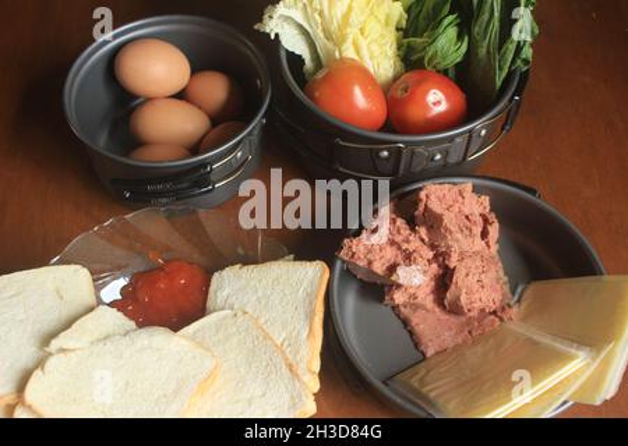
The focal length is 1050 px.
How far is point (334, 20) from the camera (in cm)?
72.1
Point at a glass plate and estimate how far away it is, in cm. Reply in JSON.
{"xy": [165, 244], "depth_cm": 71.0}
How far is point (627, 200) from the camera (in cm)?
75.2
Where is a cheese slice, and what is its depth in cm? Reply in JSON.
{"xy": [491, 374], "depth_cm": 63.5}
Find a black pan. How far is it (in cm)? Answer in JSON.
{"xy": [519, 255], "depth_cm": 71.1}
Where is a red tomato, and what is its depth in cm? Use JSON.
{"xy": [349, 94], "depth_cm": 68.7}
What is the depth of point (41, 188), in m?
0.751
